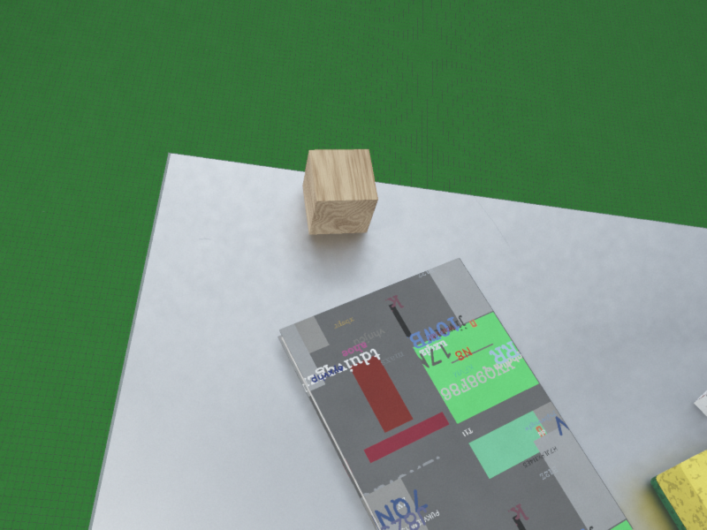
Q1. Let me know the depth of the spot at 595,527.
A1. 438mm.

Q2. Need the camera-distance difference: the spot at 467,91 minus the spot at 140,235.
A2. 347mm.

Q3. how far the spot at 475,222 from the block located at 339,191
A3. 110mm.

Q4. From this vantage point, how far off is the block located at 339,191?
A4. 488mm.

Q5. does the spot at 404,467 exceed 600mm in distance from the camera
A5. Nope.

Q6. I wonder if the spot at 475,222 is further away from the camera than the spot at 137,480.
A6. Yep.

